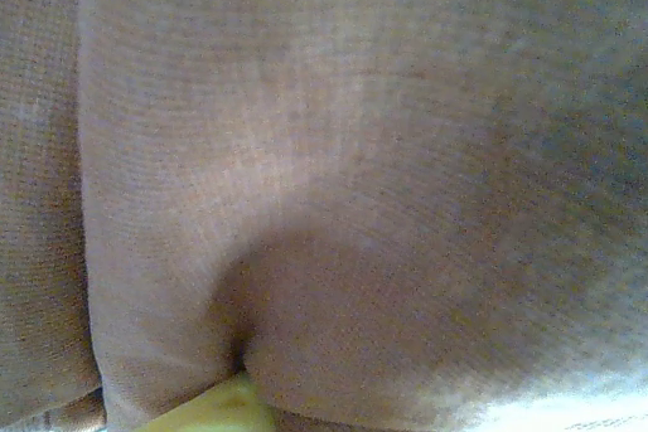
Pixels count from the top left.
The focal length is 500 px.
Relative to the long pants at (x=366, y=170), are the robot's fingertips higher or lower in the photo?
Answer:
lower
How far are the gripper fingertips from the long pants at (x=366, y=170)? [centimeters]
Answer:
5 cm
